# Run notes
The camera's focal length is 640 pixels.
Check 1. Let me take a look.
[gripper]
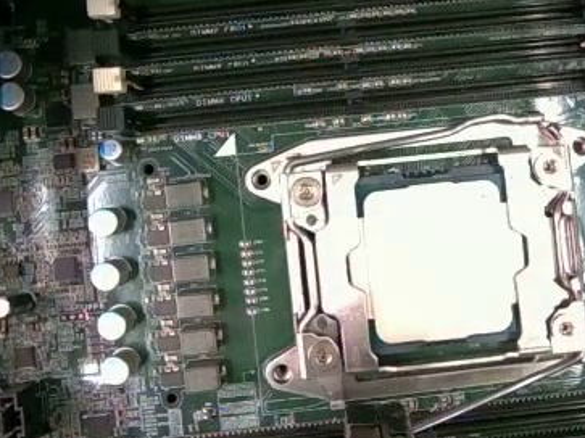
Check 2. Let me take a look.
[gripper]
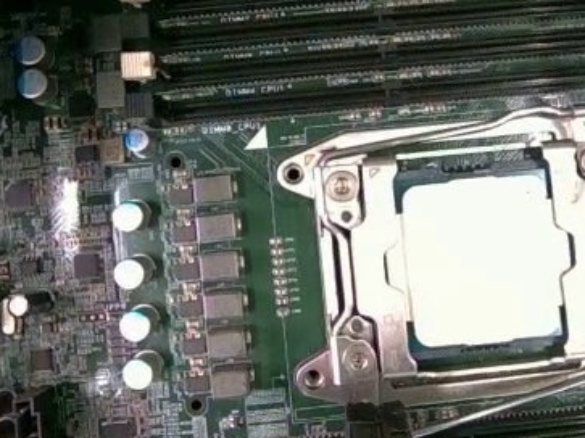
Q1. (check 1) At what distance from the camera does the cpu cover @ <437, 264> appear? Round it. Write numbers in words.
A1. eighteen centimetres

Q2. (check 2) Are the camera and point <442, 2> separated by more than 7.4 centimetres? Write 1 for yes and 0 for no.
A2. 1

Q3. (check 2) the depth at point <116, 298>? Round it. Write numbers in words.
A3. eighteen centimetres

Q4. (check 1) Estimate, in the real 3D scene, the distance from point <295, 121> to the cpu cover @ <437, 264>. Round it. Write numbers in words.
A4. six centimetres

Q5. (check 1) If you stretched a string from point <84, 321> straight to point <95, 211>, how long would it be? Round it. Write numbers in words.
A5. three centimetres

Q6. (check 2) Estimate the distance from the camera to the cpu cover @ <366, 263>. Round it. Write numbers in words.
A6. seventeen centimetres

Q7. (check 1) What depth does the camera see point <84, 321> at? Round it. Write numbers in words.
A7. nineteen centimetres

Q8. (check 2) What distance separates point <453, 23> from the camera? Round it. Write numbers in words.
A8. seventeen centimetres

